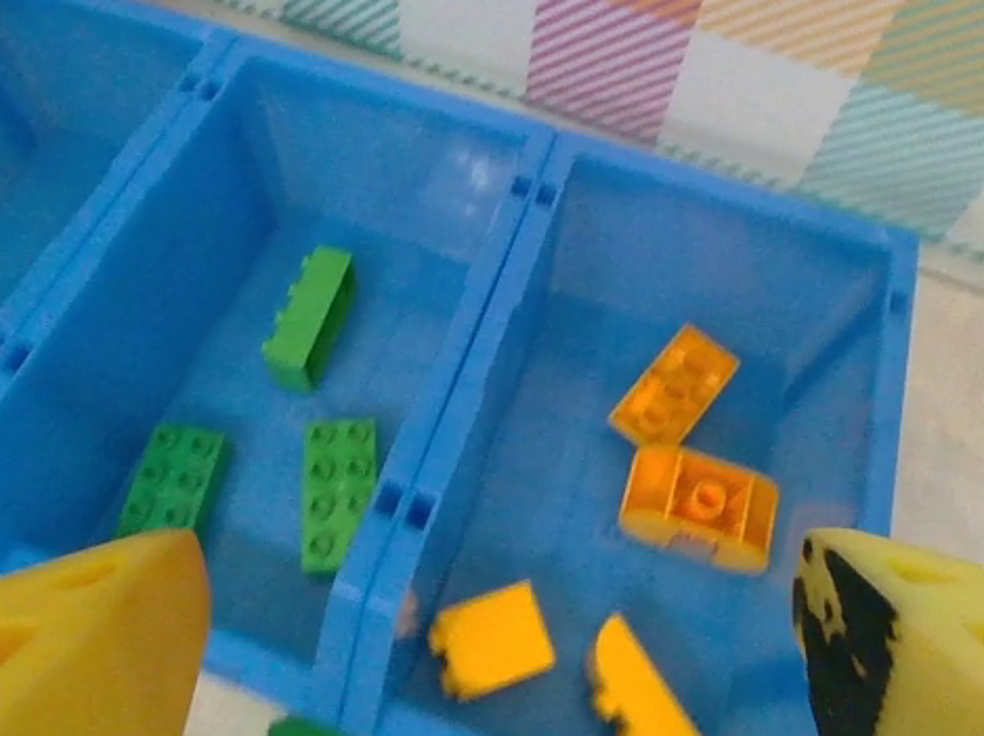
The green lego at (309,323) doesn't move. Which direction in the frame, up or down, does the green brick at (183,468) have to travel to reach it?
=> Up
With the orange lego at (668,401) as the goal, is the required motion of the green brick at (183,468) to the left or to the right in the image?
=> Right
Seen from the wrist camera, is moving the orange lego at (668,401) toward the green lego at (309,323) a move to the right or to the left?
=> Left
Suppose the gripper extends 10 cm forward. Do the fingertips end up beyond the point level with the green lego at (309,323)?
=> No
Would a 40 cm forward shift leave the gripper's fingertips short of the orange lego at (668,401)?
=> No
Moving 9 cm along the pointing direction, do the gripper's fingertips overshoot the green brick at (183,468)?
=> No
